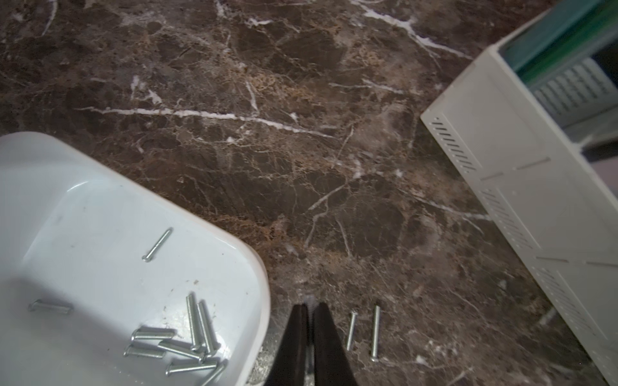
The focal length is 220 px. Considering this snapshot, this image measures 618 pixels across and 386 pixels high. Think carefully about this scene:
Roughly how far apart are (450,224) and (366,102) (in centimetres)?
14.7

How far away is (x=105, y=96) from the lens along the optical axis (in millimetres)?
235

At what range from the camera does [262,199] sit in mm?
220

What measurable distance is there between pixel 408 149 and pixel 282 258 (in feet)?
0.552

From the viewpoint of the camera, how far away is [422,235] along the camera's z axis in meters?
0.216

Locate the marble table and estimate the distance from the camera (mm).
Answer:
[301,150], 229 mm

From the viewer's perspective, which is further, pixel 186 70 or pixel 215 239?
pixel 186 70

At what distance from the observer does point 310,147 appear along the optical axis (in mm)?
229

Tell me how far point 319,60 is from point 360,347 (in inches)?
10.95

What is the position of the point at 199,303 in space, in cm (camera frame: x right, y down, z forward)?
(-9.9, 9.4, 20.0)

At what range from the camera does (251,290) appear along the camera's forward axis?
0.666ft

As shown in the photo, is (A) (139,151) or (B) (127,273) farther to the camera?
(A) (139,151)

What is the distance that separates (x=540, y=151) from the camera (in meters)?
0.152

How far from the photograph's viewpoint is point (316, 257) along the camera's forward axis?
21.1 centimetres

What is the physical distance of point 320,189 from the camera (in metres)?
0.222

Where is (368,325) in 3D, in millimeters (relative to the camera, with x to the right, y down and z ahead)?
(58, 114, 202)

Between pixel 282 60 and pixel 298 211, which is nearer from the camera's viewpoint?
pixel 298 211

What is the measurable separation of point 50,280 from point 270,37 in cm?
31.7
